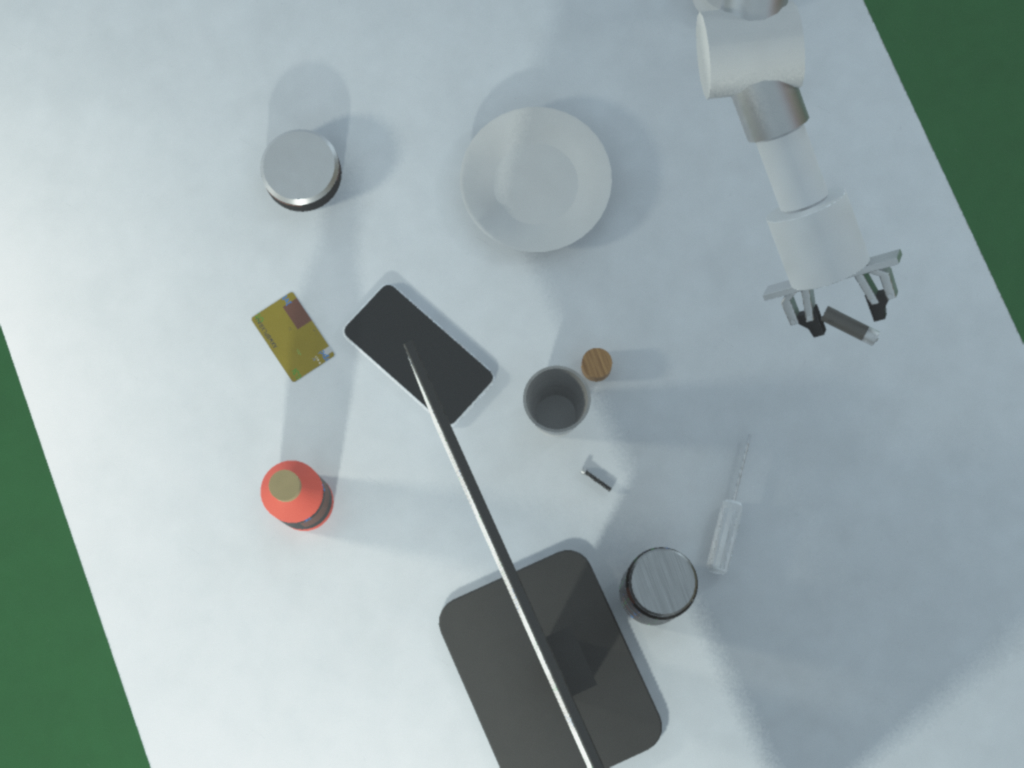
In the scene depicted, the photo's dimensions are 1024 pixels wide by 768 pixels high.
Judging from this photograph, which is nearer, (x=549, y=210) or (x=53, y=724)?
(x=549, y=210)

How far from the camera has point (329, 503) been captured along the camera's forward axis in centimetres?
165.9

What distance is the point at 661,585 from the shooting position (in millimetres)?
1521

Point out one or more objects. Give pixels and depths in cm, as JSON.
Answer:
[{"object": "bottle", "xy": [297, 495], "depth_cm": 156.0}, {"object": "can", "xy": [301, 170], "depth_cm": 172.5}]

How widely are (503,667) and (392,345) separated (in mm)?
359

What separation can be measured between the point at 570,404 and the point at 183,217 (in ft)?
1.54

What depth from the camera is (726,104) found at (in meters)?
1.77

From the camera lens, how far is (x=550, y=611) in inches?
65.20

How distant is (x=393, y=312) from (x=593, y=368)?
223mm

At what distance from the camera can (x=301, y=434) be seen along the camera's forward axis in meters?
1.71

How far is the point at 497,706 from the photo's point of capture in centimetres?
163.9

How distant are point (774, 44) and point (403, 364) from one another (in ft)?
1.93

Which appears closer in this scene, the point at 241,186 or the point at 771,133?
the point at 771,133

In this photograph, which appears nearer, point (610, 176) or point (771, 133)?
point (771, 133)

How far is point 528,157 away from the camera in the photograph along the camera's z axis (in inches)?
69.13

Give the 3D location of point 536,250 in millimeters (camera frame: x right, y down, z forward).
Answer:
(26, -143, 1718)

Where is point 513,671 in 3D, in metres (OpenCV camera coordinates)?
(0.002, 0.294, 1.645)

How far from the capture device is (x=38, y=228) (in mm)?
1754
